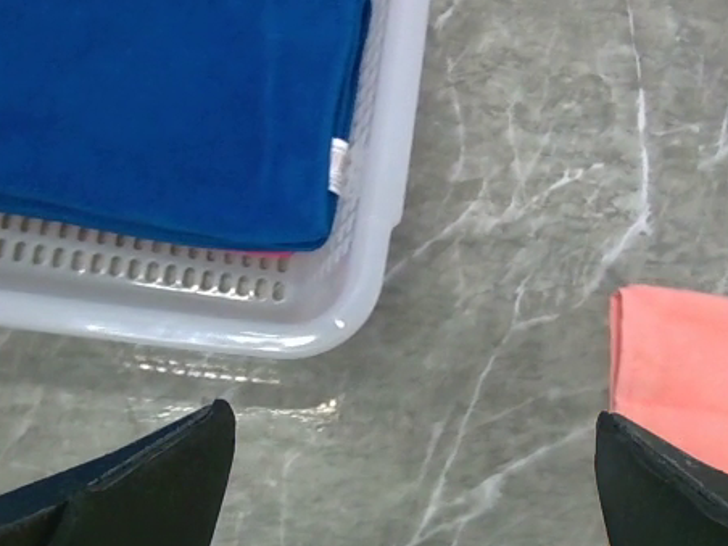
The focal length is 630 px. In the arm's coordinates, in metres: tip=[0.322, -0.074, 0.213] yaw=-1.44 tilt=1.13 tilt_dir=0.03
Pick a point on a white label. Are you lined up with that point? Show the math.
White label: at (337, 160)
Spot straight below the gripper: (350, 466)
Error right in the picture ~ -0.018 m
Error up in the picture ~ 0.139 m
Picture right, in the arm's axes = (cos(yaw), sin(yaw)) = (cos(-1.44), sin(-1.44)) = (0.130, -0.991)
Picture up, in the arm's axes = (-sin(yaw), cos(yaw)) = (0.991, 0.130)
Move = error right * picture right + error up * picture up = -0.018 * (0.130, -0.991) + 0.139 * (0.991, 0.130) = (0.135, 0.036) m
Target = tip + move = (0.322, -0.074) + (0.135, 0.036) = (0.457, -0.038) m
Distance to move = sqrt(0.135**2 + 0.036**2) = 0.140 m
Lined up (within 0.02 m)? 0.140 >= 0.02, so no
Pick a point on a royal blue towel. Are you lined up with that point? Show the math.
Royal blue towel: at (158, 99)
Spot straight below the gripper: (350, 466)
Error right in the picture ~ -0.104 m
Error up in the picture ~ 0.167 m
Picture right, in the arm's axes = (cos(yaw), sin(yaw)) = (cos(-1.44), sin(-1.44)) = (0.130, -0.991)
Picture up, in the arm's axes = (-sin(yaw), cos(yaw)) = (0.991, 0.130)
Move = error right * picture right + error up * picture up = -0.104 * (0.130, -0.991) + 0.167 * (0.991, 0.130) = (0.152, 0.125) m
Target = tip + move = (0.322, -0.074) + (0.152, 0.125) = (0.474, 0.051) m
Distance to move = sqrt(0.152**2 + 0.125**2) = 0.197 m
Lined up (within 0.02 m)? 0.197 >= 0.02, so no
